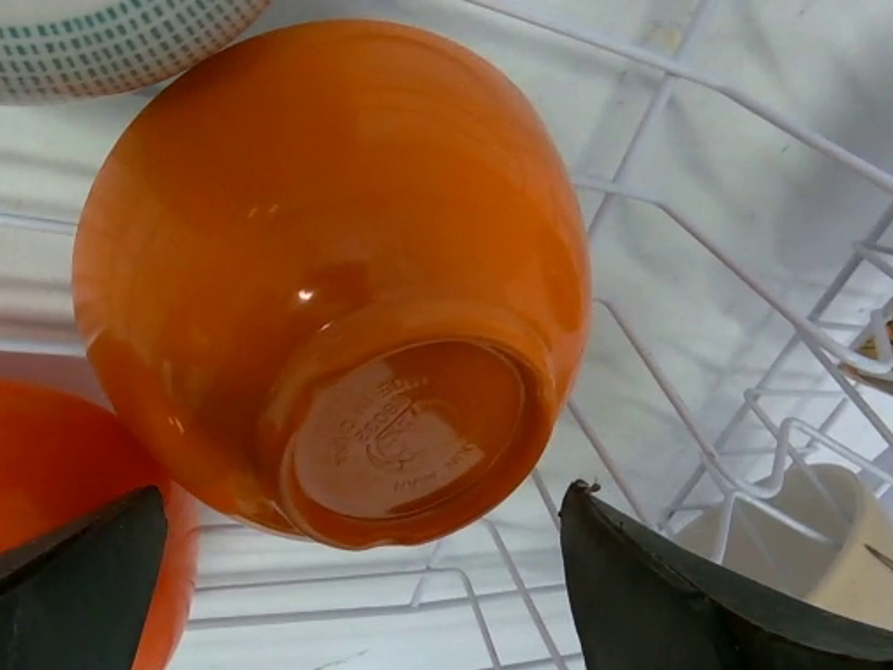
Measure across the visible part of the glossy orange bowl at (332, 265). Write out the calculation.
Actual size ~ 9.4 cm
Edge pixels: (91, 194), (579, 357)
Apparent size = sqrt((579 - 91)**2 + (357 - 194)**2) = 515 px
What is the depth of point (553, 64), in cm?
17.2
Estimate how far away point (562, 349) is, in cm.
12.8
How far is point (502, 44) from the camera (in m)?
0.165
